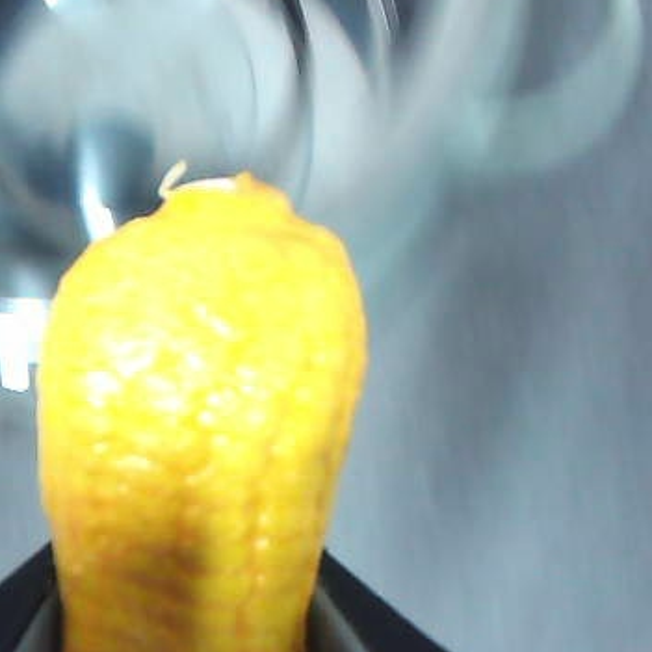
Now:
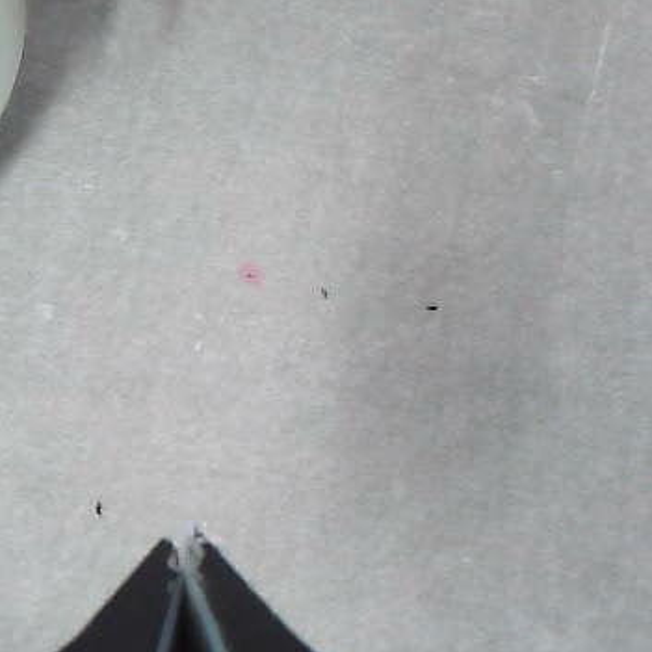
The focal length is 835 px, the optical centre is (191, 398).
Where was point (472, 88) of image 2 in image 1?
out of view
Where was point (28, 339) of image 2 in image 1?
[396, 494]
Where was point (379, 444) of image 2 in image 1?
out of view
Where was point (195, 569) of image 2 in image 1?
on the gripper
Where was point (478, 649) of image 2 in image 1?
out of view
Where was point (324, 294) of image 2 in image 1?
out of view
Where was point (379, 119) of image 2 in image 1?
out of view
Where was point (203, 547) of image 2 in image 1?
on the gripper
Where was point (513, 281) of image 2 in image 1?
out of view
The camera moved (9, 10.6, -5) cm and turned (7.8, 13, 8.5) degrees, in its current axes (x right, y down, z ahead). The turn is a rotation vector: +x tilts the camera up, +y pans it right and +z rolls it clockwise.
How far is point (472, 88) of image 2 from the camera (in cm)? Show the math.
Match in image 1: out of view, so can't triangulate
Estimated depth ≈ 44.4 cm
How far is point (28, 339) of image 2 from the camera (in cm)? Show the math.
Match in image 1: (396, 494)
Lens distortion: small
Without the rotation = (396, 494) rotated by (-7.8, -13, -8.5) degrees = (226, 589)
Shift in y = 589 − 339 = 250 px
Pixels from centre = 589 − 398 = 191 px
Depth = (focal length × move down − pixels from centre × move ahead) / shift = (835 × 10.6 − 191 × (-5)) / 250 = (8851 − (-955)) / 250 = 9806 / 250 = 39.2 cm
